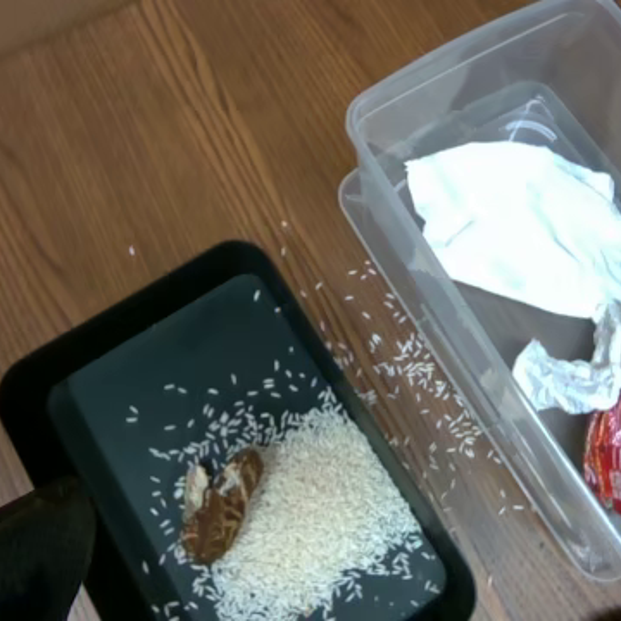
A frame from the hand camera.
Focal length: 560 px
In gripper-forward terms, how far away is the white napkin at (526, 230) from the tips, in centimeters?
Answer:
About 30.4 cm
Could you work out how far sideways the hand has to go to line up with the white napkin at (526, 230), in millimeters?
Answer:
Right by 114 mm
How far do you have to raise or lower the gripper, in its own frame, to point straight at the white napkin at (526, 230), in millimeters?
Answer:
Down by 48 mm
